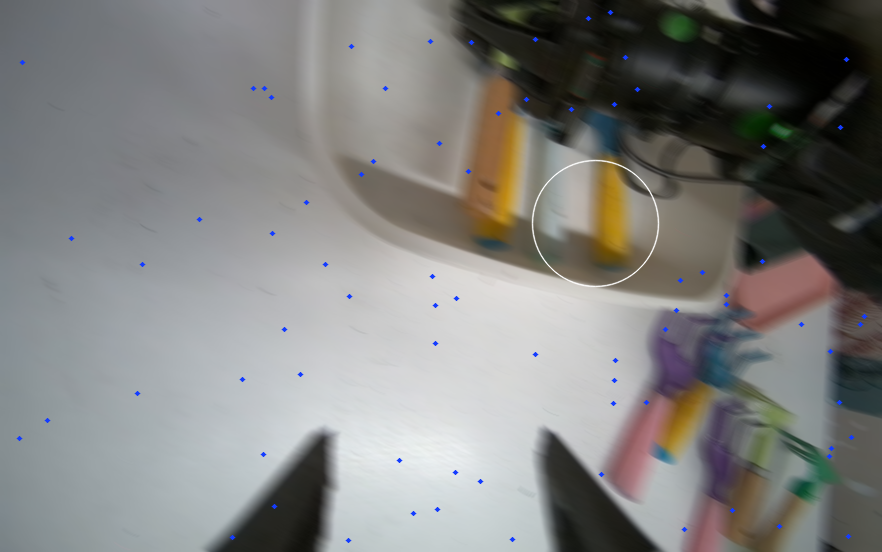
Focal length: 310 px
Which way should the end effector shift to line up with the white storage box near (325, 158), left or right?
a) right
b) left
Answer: b
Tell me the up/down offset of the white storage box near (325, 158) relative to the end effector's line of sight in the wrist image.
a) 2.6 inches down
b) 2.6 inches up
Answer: b
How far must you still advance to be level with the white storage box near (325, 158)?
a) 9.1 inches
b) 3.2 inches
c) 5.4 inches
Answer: b
